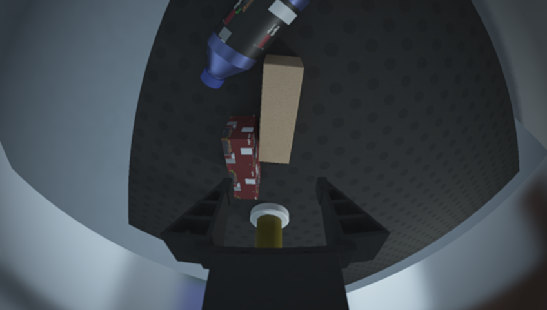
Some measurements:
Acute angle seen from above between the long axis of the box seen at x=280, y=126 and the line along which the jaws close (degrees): 85
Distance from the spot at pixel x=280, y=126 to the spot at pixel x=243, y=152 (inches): 2.4
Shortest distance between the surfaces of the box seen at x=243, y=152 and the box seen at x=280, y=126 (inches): 0.2
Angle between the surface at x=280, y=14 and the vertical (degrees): 58
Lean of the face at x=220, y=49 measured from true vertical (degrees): 74
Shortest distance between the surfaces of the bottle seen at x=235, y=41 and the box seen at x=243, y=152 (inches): 2.4
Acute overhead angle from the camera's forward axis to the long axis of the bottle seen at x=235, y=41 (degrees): 37
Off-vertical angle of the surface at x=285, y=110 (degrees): 90
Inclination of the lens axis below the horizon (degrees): 51
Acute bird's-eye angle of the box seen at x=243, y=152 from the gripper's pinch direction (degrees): 89
